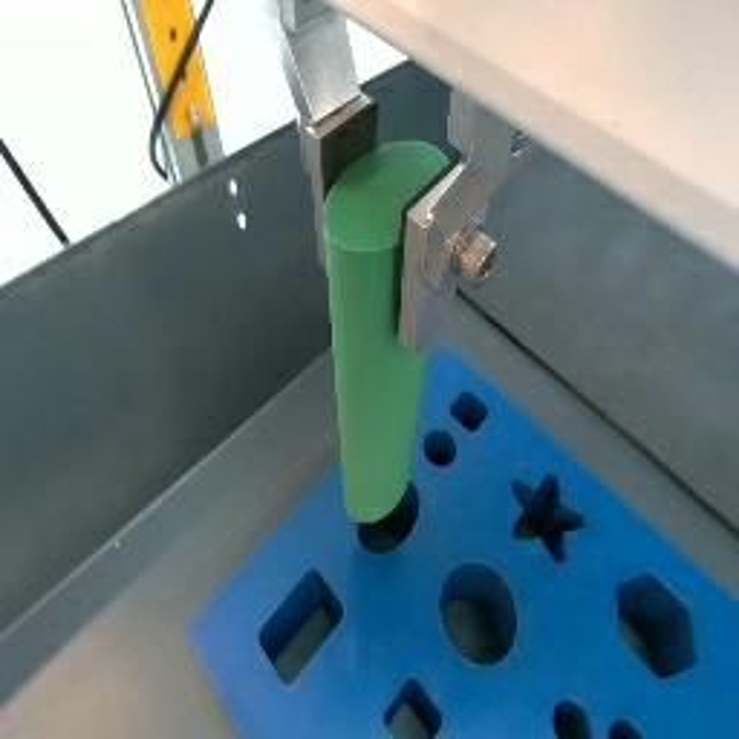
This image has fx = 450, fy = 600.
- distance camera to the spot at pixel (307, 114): 5in.
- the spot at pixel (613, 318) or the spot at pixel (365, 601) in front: The spot at pixel (365, 601).
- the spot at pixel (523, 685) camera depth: 9in.
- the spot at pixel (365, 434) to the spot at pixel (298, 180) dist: 9in.
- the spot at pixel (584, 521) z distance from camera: 11in.
